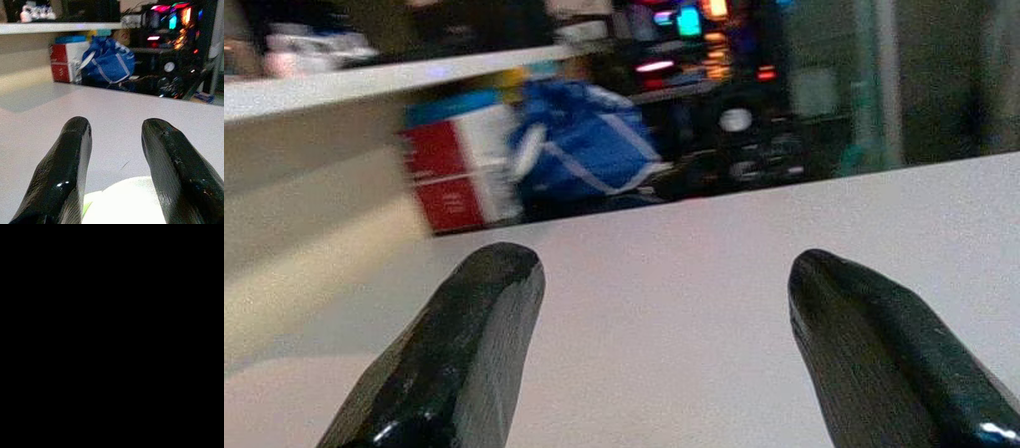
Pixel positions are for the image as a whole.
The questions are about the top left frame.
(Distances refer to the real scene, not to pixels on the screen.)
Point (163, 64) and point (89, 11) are 50.5 cm apart.
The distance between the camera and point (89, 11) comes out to 103.7 cm.
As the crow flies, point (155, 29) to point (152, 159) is 125.7 cm.
